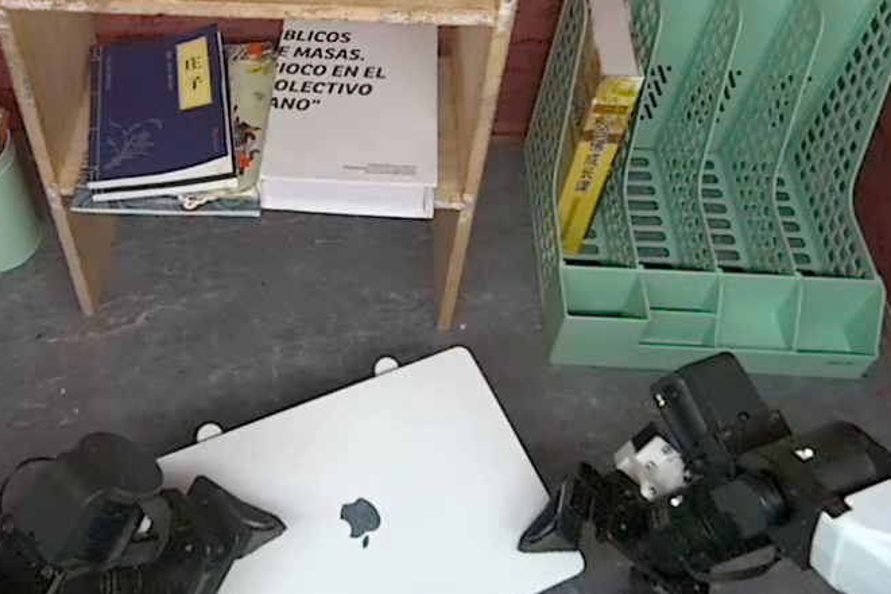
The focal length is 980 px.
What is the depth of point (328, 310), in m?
1.07
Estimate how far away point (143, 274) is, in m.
1.10
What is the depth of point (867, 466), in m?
0.57
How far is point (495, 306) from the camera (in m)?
1.08
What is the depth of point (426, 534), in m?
0.78
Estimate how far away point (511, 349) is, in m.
1.04
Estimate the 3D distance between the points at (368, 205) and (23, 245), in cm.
43.6
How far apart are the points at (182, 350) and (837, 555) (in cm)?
65.8
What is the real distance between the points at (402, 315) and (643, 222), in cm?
32.2
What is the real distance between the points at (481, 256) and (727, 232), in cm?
29.1
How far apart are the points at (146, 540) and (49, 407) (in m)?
0.39
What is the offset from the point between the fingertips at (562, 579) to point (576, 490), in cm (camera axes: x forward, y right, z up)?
-5.5, -0.4, 8.6
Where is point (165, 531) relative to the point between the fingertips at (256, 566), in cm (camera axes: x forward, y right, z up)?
-7.1, -5.8, 4.8
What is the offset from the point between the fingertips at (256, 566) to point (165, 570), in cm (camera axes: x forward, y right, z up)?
-9.8, -5.3, 3.1
